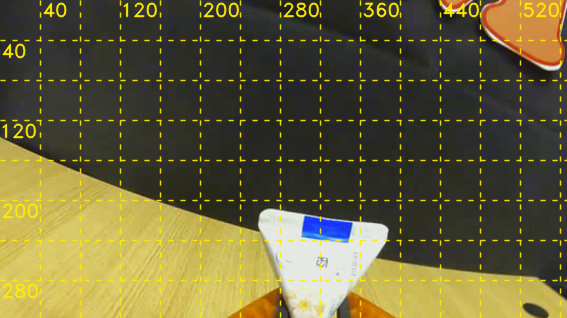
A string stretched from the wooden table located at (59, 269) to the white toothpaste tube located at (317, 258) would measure 263 millimetres.
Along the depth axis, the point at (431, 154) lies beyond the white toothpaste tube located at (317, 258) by 290 millimetres.
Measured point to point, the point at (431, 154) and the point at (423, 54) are 152 millimetres apart.
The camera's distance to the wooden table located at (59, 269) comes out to 250 millimetres.
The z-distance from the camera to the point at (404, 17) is 362 millimetres.
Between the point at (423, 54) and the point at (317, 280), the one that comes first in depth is the point at (317, 280).
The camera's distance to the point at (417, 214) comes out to 455 millimetres.
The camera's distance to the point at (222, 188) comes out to 453 millimetres.
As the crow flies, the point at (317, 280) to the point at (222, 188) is 341 millimetres.
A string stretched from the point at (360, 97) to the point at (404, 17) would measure 130 millimetres.
